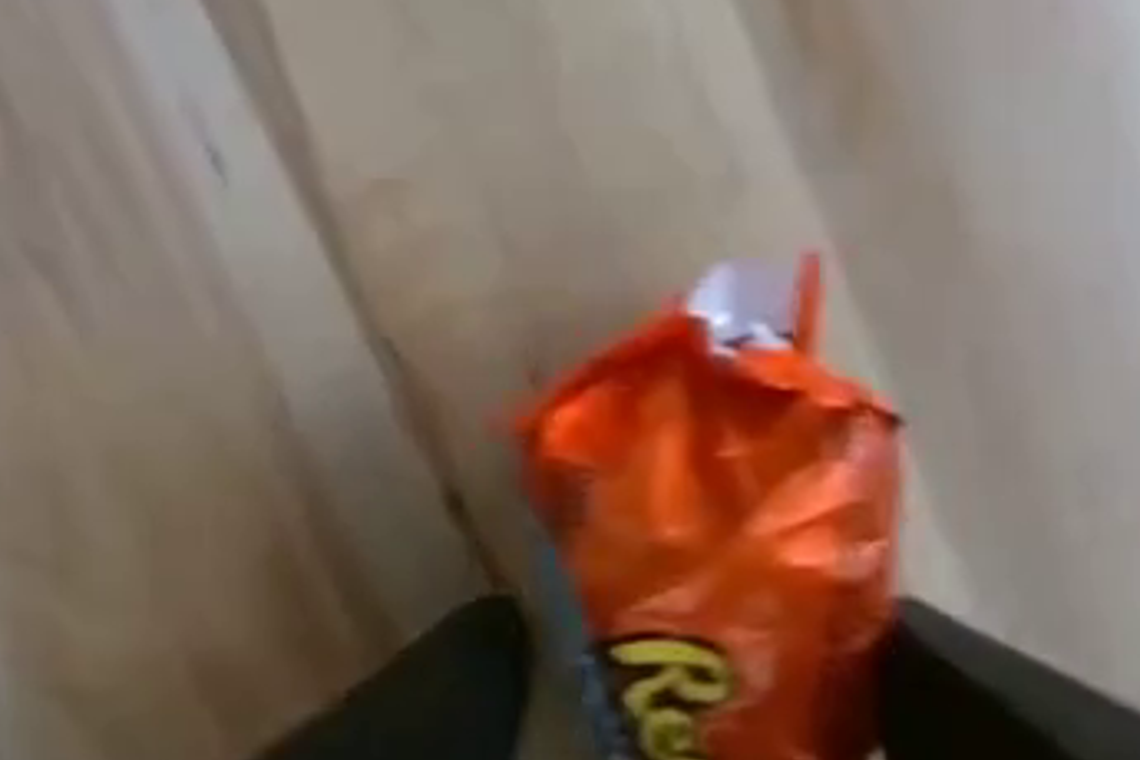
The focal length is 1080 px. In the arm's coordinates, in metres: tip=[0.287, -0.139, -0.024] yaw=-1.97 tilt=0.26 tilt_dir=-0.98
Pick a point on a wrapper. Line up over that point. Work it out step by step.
Wrapper: at (649, 755)
Going straight down, the gripper lands at: (708, 642)
Error right in the image ≈ -0.010 m
Error up in the image ≈ -0.001 m
Image right, in the arm's axes = (cos(yaw), sin(yaw)) = (cos(-1.97), sin(-1.97)) = (-0.389, -0.921)
Image up, in the arm's axes = (-sin(yaw), cos(yaw)) = (0.921, -0.389)
Move = error right × image right + error up × image up = -0.010 × (-0.389, -0.921) + (-0.001) × (0.921, -0.389) = (0.003, 0.010) m
New position = tip + move = (0.287, -0.139) + (0.003, 0.010) = (0.290, -0.129) m
Distance to move = √(0.003² + 0.010²) = 0.010 m
Lined up already (within 0.02 m)? 0.010 < 0.02, so yes
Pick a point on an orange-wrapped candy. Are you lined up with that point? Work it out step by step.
Orange-wrapped candy: at (718, 622)
Going straight down, the gripper lands at: (708, 642)
Error right in the image ≈ -0.005 m
Error up in the image ≈ 0.010 m
Image right, in the arm's axes = (cos(yaw), sin(yaw)) = (cos(-1.97), sin(-1.97)) = (-0.389, -0.921)
Image up, in the arm's axes = (-sin(yaw), cos(yaw)) = (0.921, -0.389)
Move = error right × image right + error up × image up = -0.005 × (-0.389, -0.921) + 0.010 × (0.921, -0.389) = (0.011, 0.001) m
New position = tip + move = (0.287, -0.139) + (0.011, 0.001) = (0.298, -0.138) m
Distance to move = √(0.011² + 0.001²) = 0.011 m
Lined up (within 0.02 m)? 0.011 < 0.02, so yes
